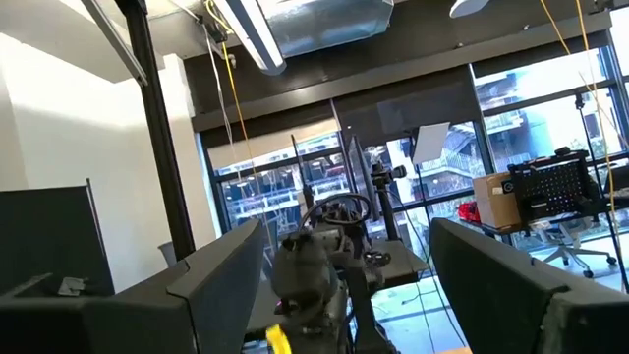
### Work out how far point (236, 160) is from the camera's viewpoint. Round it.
roughly 3.8 metres

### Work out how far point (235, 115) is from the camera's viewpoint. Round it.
roughly 3.7 metres

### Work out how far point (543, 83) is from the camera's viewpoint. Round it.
roughly 3.4 metres

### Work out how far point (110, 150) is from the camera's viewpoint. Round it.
roughly 3.2 metres

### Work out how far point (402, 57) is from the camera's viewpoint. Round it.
roughly 3.5 metres

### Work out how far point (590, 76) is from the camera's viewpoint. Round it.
roughly 3.4 metres

